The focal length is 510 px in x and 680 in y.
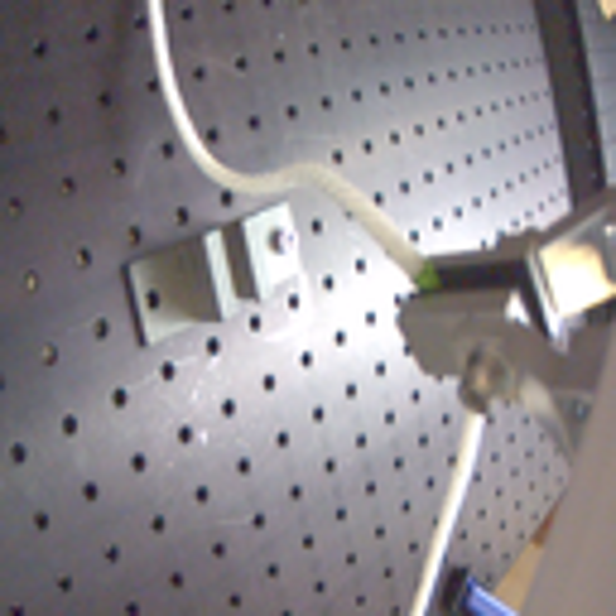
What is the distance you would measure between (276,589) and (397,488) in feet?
0.31

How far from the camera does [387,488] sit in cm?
30.9

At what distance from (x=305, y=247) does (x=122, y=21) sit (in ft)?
0.42

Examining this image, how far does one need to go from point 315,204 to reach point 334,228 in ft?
0.05

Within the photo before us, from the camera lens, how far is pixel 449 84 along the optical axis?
13.53 inches

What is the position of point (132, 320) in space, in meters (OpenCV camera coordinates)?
(-0.081, 0.003, 0.217)

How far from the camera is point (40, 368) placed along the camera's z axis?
0.19 metres

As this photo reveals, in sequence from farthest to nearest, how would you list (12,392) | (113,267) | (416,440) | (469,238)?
1. (469,238)
2. (416,440)
3. (113,267)
4. (12,392)

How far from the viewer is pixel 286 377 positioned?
0.869ft

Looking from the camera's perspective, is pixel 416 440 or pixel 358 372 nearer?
pixel 358 372

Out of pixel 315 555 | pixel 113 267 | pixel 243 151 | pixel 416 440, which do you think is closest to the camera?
pixel 113 267

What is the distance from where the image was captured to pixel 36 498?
191 mm

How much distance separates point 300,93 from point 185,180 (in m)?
0.08

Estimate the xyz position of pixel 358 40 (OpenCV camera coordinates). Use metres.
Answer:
(0.028, -0.125, 0.293)

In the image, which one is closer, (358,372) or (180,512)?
(180,512)

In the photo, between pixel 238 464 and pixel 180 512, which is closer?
pixel 180 512

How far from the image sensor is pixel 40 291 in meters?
0.19

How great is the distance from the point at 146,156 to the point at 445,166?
0.21 m

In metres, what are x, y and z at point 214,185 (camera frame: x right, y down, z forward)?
(-0.048, -0.046, 0.240)

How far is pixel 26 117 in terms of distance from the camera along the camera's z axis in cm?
18.7

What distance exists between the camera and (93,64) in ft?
0.67

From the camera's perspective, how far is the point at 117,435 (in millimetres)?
213

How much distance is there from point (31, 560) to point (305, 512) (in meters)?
0.15
